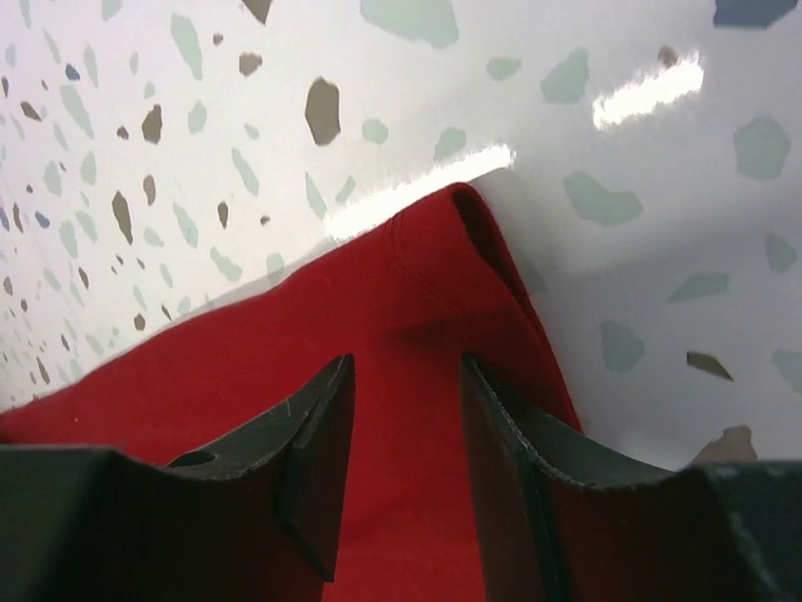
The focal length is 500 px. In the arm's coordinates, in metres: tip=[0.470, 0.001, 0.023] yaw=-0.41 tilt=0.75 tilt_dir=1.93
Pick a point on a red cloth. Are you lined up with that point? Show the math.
Red cloth: at (424, 289)
Going straight down, the gripper lands at: (419, 358)
Error right in the image ≈ 0.004 m
Error up in the image ≈ 0.024 m
Image right, in the arm's axes = (cos(yaw), sin(yaw)) = (cos(-0.41), sin(-0.41)) = (0.917, -0.399)
Image up, in the arm's axes = (-sin(yaw), cos(yaw)) = (0.399, 0.917)
Move = error right × image right + error up × image up = 0.004 × (0.917, -0.399) + 0.024 × (0.399, 0.917) = (0.013, 0.020) m
New position = tip + move = (0.470, 0.001) + (0.013, 0.020) = (0.483, 0.021) m
Distance to move = √(0.013² + 0.020²) = 0.024 m
Lined up (within 0.02 m)? 0.024 ≥ 0.02, so no
